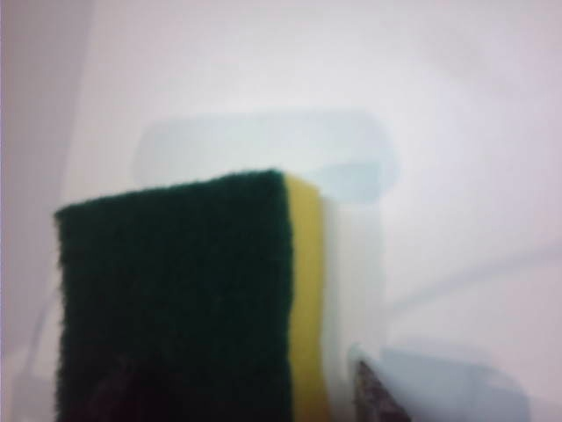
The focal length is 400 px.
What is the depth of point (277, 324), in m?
0.087
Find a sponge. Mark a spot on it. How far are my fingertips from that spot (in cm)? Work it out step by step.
Where the fingertips would meet: at (248, 365), depth ~ 9.6 cm
Sponge: at (191, 283), depth ~ 9.4 cm
Forward = object depth - fingertip depth = 9.4 - 9.6 = -0.2 cm
Right of the fingertips ~ -1.3 cm
Down from the fingertips ~ -2.0 cm
Straight-line distance = sqrt(forward**2 + right**2 + down**2) = sqrt((-0.2)**2 + (-1.3)**2 + (-2.0)**2) = 2.4 cm
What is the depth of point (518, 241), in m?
0.096
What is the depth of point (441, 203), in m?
0.104
